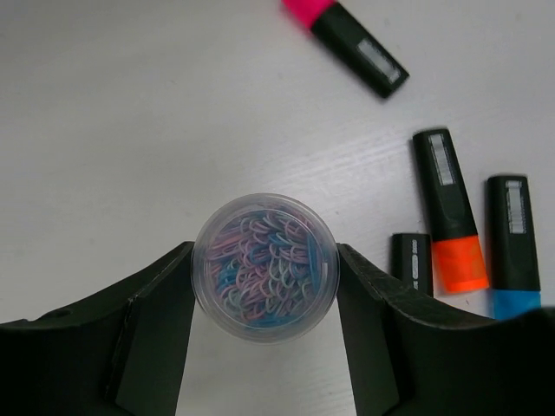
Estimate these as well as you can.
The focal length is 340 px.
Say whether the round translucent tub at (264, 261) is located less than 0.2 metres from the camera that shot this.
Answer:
yes
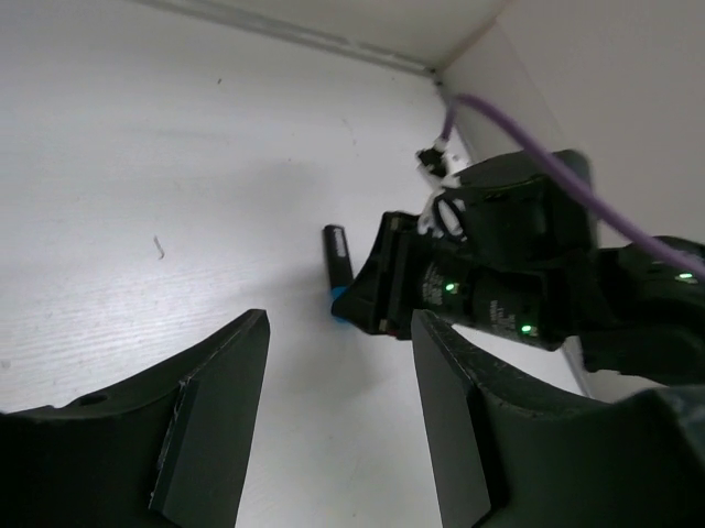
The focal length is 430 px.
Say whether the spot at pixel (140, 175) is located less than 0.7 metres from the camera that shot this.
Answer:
yes
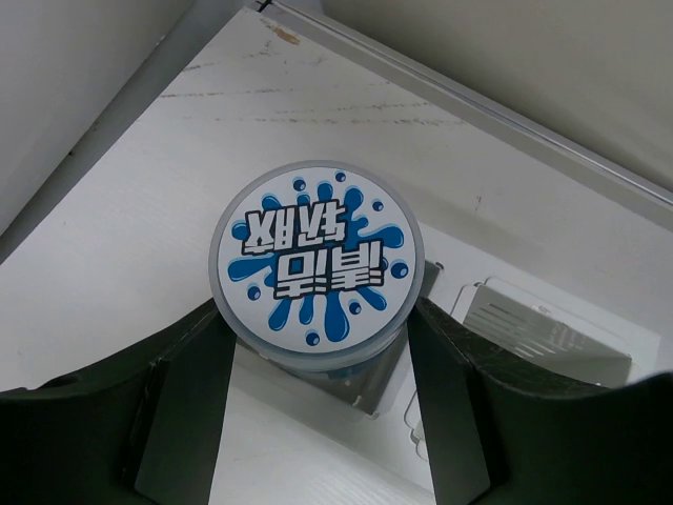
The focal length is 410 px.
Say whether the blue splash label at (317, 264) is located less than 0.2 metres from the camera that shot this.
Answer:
yes
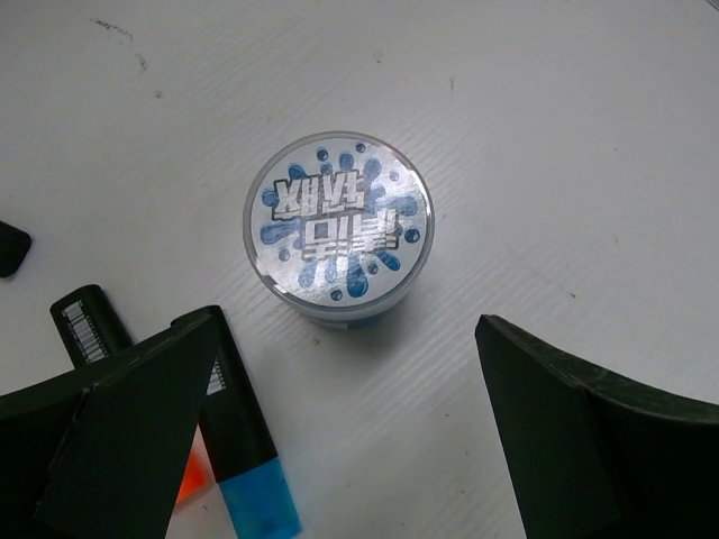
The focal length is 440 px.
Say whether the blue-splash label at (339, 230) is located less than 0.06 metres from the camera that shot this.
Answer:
no
